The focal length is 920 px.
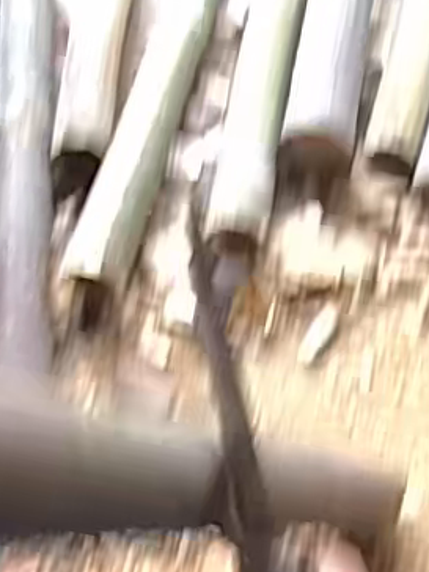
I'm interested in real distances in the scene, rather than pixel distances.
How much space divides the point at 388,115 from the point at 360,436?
331mm

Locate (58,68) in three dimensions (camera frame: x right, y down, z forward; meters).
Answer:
(-0.167, -0.234, 0.979)

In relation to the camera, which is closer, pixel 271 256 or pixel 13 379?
pixel 13 379

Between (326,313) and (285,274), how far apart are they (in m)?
0.053

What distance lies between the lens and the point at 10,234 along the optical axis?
0.844 m

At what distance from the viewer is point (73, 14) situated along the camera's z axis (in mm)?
1020

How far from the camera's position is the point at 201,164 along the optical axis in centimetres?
94.4

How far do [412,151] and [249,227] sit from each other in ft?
0.624

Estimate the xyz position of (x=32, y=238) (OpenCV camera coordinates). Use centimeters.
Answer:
(-17.0, -4.5, 85.3)

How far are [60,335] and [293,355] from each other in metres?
0.216

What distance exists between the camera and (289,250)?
88.5 cm

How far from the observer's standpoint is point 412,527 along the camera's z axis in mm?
765

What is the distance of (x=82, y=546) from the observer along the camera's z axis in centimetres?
75.0

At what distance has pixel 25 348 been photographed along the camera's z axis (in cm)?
80.8

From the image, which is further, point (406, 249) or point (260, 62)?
point (260, 62)

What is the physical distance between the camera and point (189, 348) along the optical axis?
86.1cm

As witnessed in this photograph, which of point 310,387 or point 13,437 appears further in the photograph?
point 310,387

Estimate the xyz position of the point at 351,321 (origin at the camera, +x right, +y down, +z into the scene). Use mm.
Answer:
(126, 32, 859)

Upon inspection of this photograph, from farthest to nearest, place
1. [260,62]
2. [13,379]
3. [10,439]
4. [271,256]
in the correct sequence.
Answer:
1. [260,62]
2. [271,256]
3. [13,379]
4. [10,439]

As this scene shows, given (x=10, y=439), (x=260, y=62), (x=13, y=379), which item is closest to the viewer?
(x=10, y=439)

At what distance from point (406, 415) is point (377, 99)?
33.6 cm

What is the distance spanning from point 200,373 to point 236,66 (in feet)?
1.168

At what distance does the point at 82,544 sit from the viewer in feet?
2.461
